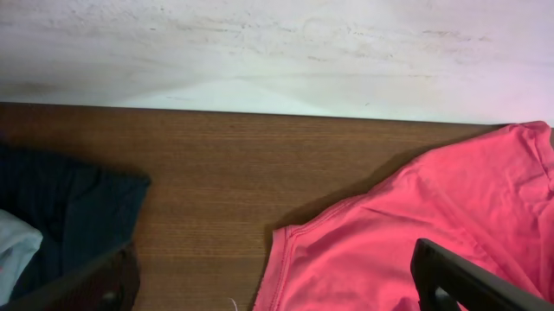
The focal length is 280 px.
Q: lateral offset of the dark garment at (75, 199) from the end effector's fingertips. -> left 0.157 metres
Give the straight-line distance between the T-shirt at (466, 199) and the tool tip. -> around 0.307 metres
If I'm looking through this camera, how far away is the dark garment at (75, 199)? -> around 0.218 metres
How far must I translate sideways so my jaws align with the wrinkled cloth at (20, 236)? -> left 0.181 metres
